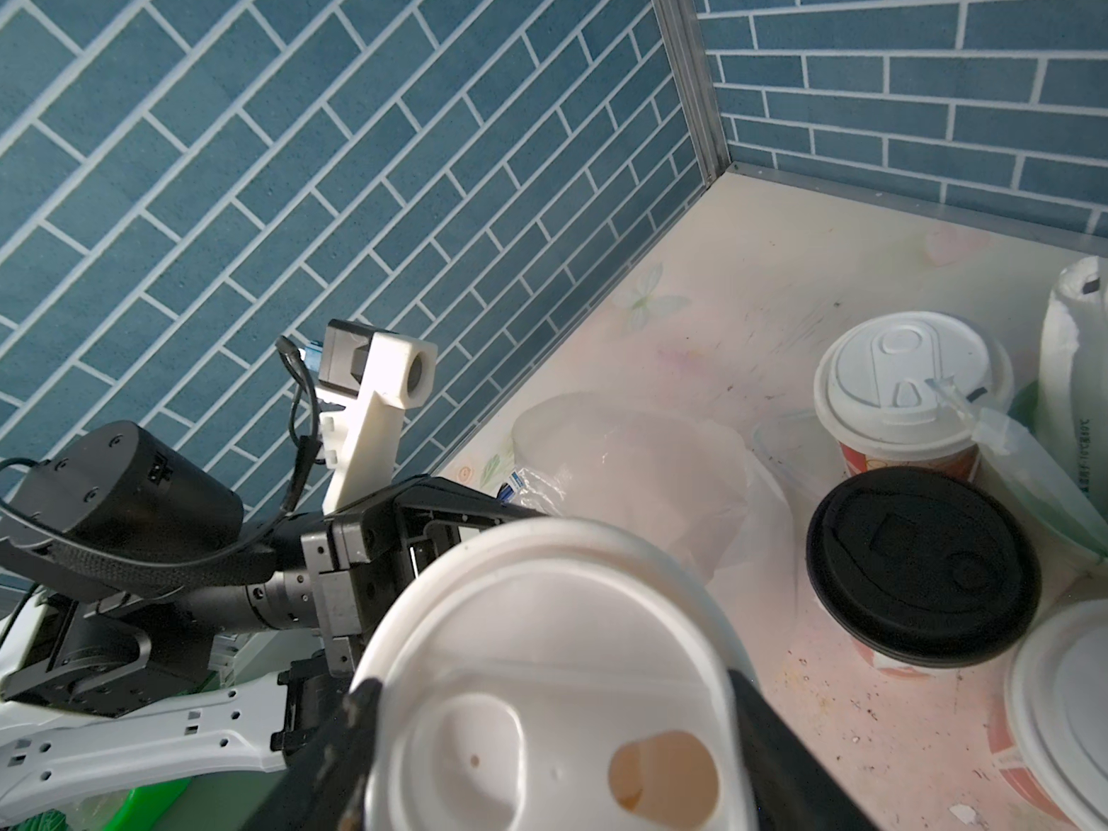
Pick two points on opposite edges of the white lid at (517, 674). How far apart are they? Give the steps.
Physical span ≈ 6.5 cm
Endpoints: (356, 676), (726, 672)
Span in the image = sqrt((726 - 356)^2 + (676 - 672)^2) = 370 px
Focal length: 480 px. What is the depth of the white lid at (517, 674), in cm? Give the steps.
Distance = focal length * physical span / span in the image = 480 * 6.5 / 370 = 8.4 cm
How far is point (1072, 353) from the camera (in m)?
0.227
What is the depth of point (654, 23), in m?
0.604
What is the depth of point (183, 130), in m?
0.426
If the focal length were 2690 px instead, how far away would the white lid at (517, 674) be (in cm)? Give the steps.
Distance = focal length * physical span / span in the image = 2690 * 6.5 / 370 = 47.3 cm
